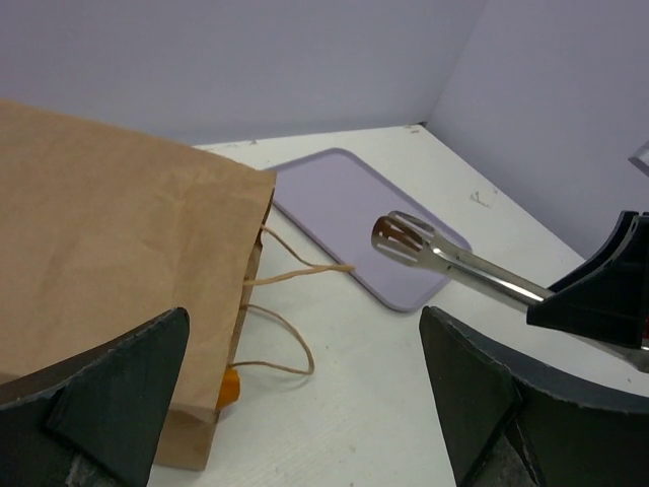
<question>Checking: how far is the surface at (595, 182) from my camera right now? Answer in cm. No need to be exact. Tell me briefly.</question>
<answer>The surface at (595, 182) sits about 73 centimetres away.</answer>
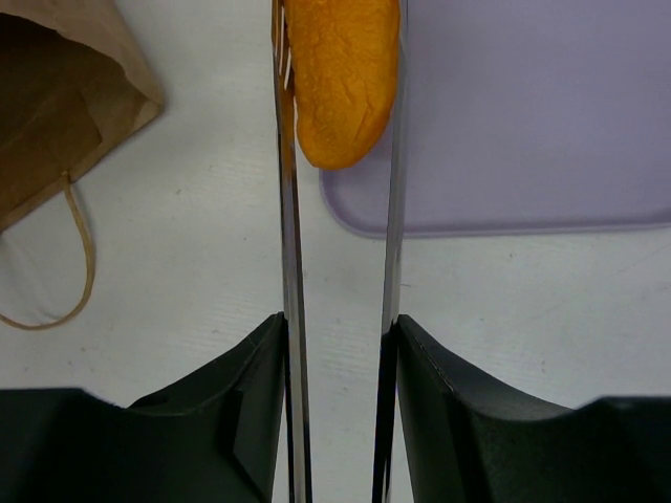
<question>Checking: how far is the surface at (157, 451) from my camera right now? Answer in cm. No need to be exact. Tell me briefly.</question>
<answer>The surface at (157, 451) sits about 5 centimetres away.</answer>
